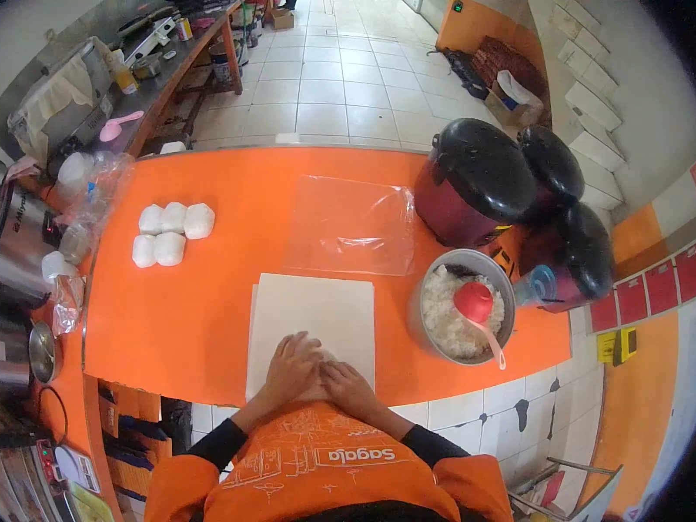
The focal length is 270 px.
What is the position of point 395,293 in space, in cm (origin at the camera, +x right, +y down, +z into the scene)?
(10.7, 7.2, 59.7)

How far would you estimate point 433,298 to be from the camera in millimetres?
540

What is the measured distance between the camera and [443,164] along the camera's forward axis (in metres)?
0.489

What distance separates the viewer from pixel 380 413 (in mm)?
423

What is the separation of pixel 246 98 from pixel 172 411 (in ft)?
7.366

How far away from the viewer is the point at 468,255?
0.537 m

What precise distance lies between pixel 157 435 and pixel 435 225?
1.479 meters

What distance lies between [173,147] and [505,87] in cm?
293.8

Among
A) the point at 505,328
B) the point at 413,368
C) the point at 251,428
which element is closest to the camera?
the point at 251,428

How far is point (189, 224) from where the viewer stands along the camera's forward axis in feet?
1.794

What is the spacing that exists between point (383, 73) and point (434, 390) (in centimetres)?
268.3

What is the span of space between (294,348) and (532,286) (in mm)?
541

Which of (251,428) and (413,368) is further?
(413,368)

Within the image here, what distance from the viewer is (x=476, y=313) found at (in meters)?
0.509

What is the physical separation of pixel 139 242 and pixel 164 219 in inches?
3.29

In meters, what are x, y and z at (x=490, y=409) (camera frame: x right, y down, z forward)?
(0.907, 0.905, 1.301)

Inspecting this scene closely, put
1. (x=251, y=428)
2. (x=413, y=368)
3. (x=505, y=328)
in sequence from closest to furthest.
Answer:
(x=251, y=428), (x=505, y=328), (x=413, y=368)

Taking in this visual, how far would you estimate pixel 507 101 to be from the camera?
2.022 metres

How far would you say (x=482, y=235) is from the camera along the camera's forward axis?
0.545m

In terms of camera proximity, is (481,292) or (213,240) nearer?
(481,292)

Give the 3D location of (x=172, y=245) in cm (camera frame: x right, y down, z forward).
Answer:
(-40.4, -3.6, 52.5)

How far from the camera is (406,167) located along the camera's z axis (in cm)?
72.6
